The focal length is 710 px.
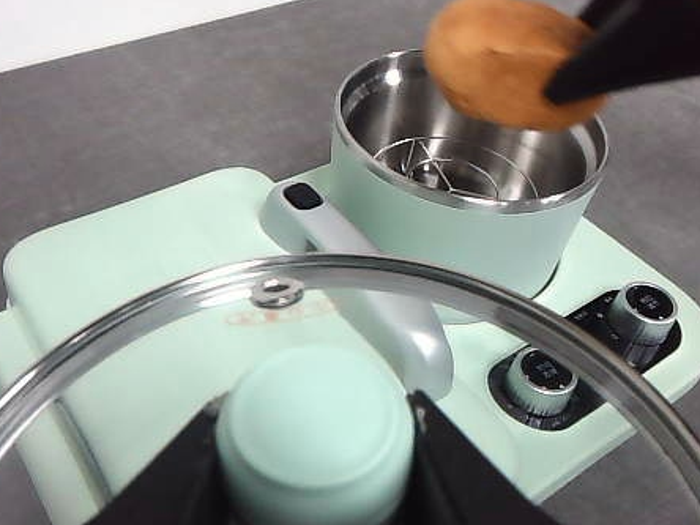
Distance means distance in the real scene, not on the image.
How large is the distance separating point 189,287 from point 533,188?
0.33m

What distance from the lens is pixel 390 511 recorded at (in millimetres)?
103

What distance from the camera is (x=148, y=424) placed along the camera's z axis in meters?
0.31

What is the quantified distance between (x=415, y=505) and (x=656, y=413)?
0.257 ft

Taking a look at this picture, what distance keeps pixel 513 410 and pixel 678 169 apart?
1.249 ft

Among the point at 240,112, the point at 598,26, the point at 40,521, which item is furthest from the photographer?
the point at 240,112

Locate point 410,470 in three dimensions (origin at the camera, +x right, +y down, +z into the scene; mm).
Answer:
(8, 29, 100)

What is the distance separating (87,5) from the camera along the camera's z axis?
0.66m

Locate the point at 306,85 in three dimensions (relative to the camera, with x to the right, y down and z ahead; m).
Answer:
(-0.042, -0.170, 0.683)

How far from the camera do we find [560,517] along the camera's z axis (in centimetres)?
40.3

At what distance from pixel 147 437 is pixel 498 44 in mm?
234

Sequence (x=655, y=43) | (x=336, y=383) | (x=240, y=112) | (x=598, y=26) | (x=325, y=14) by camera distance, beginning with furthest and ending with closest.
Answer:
(x=325, y=14) → (x=240, y=112) → (x=598, y=26) → (x=655, y=43) → (x=336, y=383)

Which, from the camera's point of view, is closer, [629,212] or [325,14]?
[629,212]

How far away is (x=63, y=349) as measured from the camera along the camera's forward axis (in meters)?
0.17

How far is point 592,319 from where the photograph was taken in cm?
42.9

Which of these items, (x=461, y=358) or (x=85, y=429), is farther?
(x=461, y=358)

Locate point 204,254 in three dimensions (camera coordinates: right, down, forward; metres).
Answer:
(-0.080, -0.004, 0.389)

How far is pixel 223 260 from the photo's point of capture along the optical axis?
386 mm

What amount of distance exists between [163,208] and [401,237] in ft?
0.46

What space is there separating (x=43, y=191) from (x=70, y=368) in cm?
41.8

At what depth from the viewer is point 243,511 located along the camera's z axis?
0.10 meters

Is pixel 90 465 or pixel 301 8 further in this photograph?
pixel 301 8

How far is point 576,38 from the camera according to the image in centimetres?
32.7
